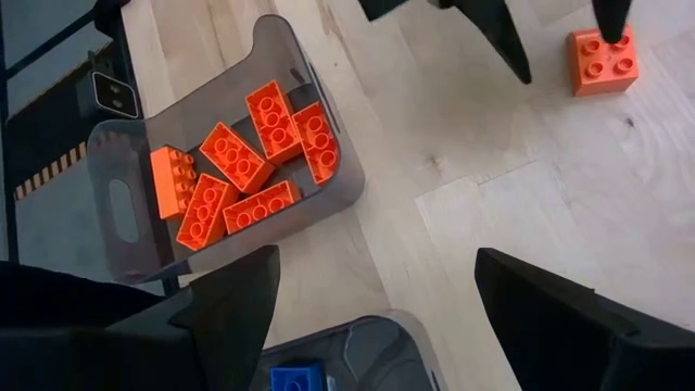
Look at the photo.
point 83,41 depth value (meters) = 1.858
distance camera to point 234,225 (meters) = 0.296
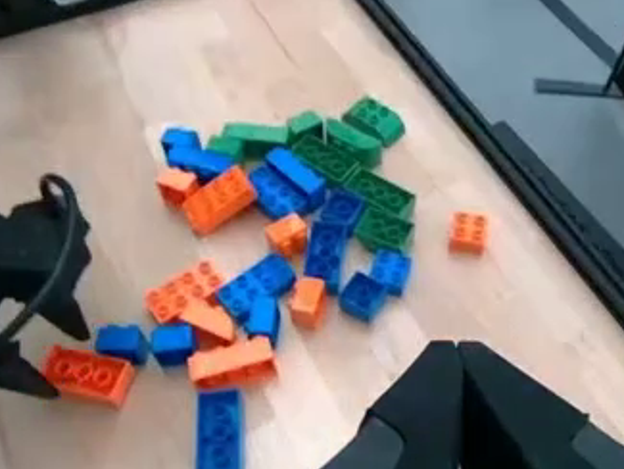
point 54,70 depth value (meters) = 0.748
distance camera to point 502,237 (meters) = 0.581
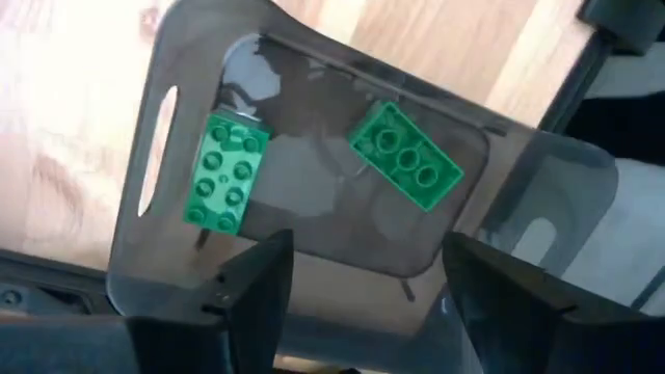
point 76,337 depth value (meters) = 0.035
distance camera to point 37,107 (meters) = 0.179
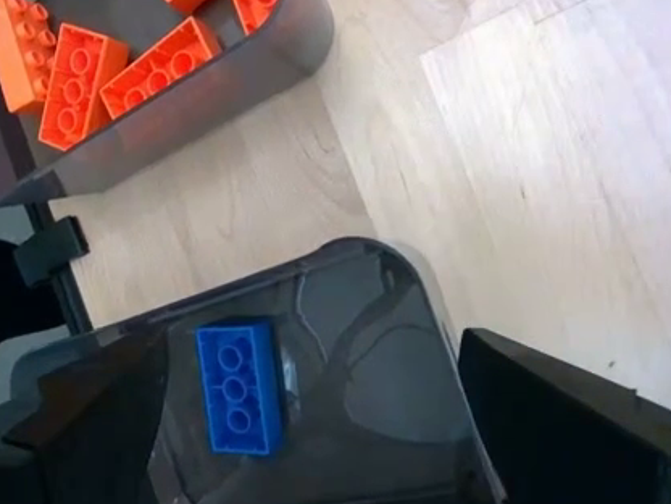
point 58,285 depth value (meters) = 0.311
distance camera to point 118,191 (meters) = 0.295
